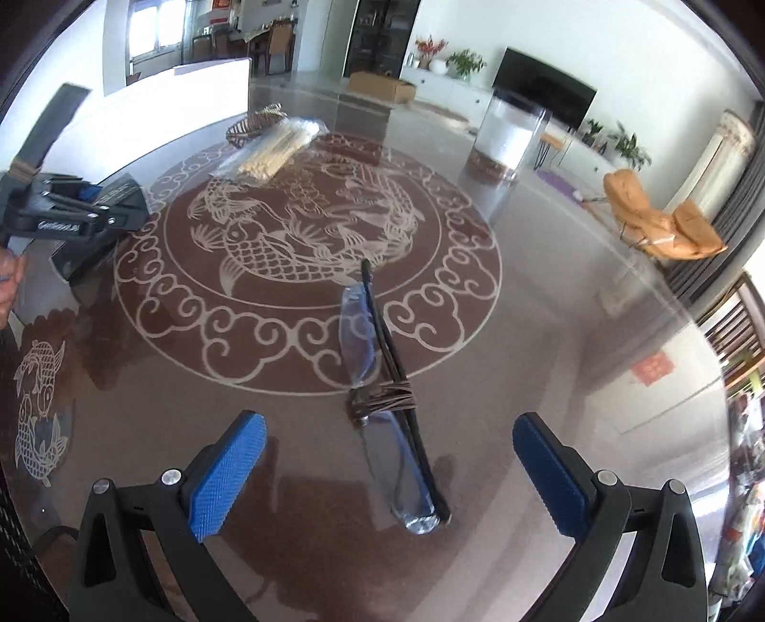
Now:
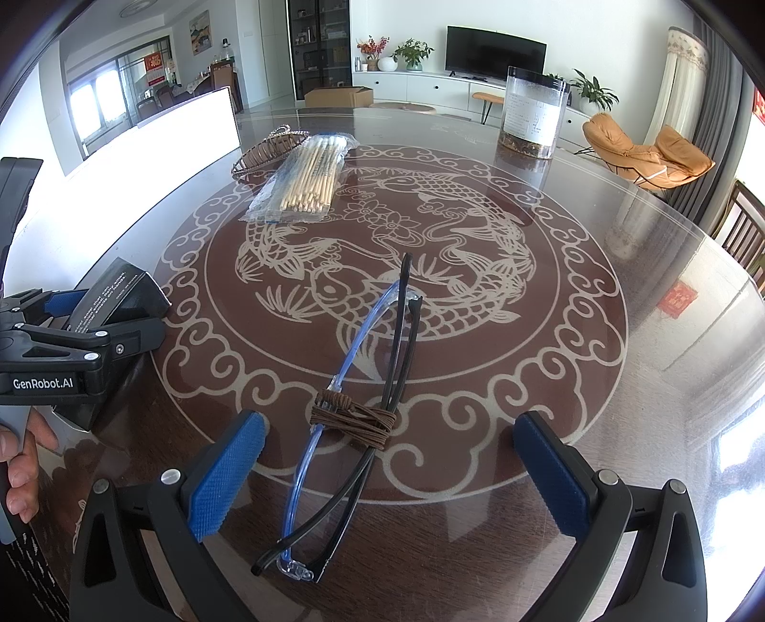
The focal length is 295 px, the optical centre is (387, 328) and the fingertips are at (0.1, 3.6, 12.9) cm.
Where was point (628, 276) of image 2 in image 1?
[517, 288]
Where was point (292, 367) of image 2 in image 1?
[187, 276]
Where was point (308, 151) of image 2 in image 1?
[282, 130]
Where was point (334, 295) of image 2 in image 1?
[235, 238]
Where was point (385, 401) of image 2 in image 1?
[226, 309]
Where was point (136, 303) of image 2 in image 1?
[131, 202]
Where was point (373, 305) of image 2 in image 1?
[255, 249]
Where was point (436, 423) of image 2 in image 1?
[248, 333]
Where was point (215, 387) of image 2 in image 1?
[141, 278]
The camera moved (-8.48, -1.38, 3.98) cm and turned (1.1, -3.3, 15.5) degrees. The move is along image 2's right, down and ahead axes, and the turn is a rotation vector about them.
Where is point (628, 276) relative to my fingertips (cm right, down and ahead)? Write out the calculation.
Match in image 1: (517, 288)
Lens distortion: too large to triangulate
Estimated depth ≈ 17.2 cm
Right of the camera ≈ 19.1 cm
Down from the camera ≈ -4.1 cm
Offset = (right, down, depth) - fingertips = (19.1, -4.1, 17.2) - (0.1, 3.6, 12.9) = (19.0, -7.7, 4.3) cm
Is that point where the fingertips would close? no
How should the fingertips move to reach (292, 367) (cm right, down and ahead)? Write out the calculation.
Match in image 1: (187, 276)
Lens distortion: too large to triangulate
Estimated depth ≈ 13.0 cm
Right of the camera ≈ -4.4 cm
Down from the camera ≈ 1.8 cm
Offset = (right, down, depth) - fingertips = (-4.4, 1.8, 13.0) - (0.1, 3.6, 12.9) = (-4.5, -1.8, 0.1) cm
Is that point where the fingertips would close? maybe
